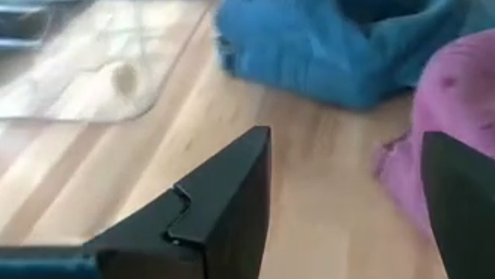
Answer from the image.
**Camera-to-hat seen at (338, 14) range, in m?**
~0.347 metres.

